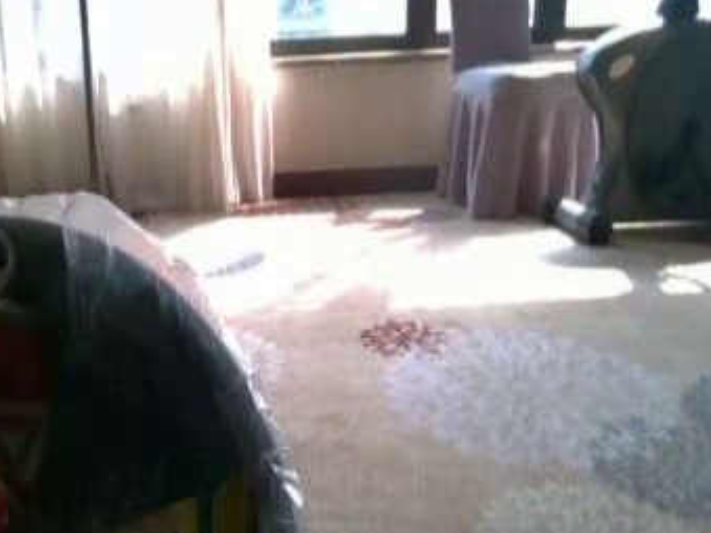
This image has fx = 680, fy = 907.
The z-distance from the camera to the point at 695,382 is 1.51 m.
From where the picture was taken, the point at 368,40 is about 3.25 m away.
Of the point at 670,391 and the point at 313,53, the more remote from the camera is the point at 313,53.
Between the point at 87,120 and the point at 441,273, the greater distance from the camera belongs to the point at 87,120.
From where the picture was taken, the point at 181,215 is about 2.91 m away.
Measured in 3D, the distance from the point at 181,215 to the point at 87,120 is 0.51 m.
